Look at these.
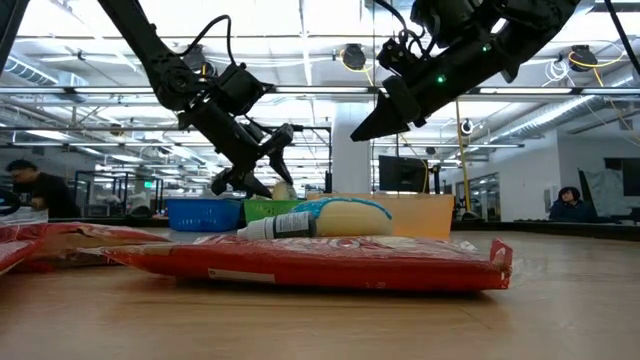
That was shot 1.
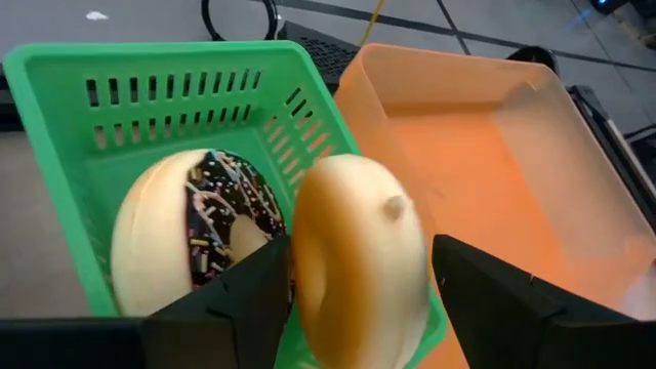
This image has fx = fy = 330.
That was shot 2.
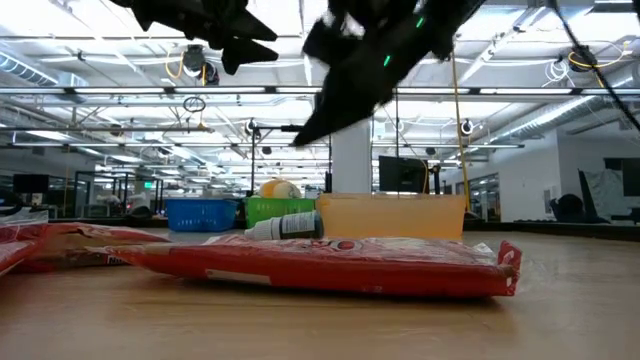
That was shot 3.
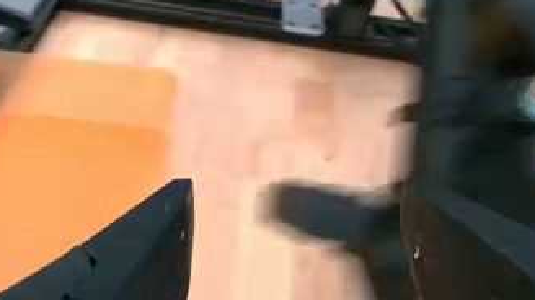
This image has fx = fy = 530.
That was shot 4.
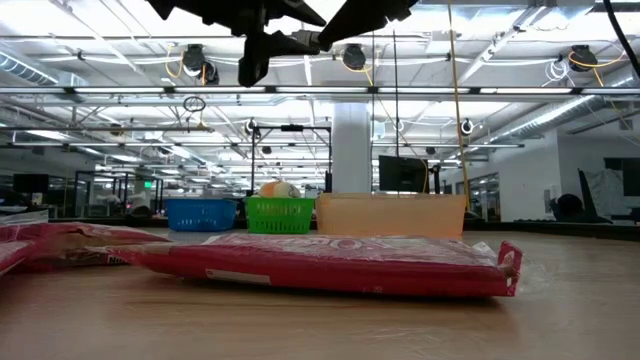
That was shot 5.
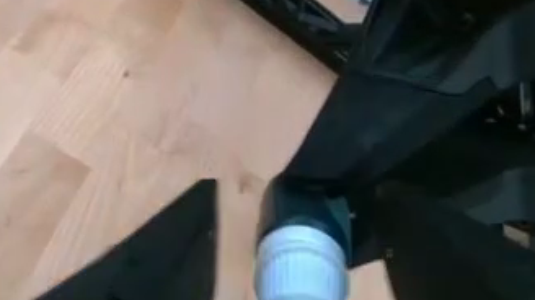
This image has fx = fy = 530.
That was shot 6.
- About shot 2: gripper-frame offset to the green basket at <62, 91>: left 10.3cm / up 4.8cm / forward 2.1cm
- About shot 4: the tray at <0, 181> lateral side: left
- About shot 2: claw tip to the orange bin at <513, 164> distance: 29.2cm
